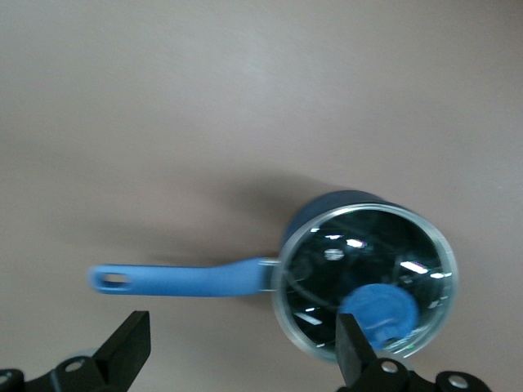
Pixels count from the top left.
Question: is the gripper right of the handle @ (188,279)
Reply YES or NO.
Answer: YES

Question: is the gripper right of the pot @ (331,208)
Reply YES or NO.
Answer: NO

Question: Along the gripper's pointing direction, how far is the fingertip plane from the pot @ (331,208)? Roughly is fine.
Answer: 14 centimeters

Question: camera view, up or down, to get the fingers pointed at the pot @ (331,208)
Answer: Up

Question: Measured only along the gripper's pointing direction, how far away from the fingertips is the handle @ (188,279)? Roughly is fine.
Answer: 13 centimeters

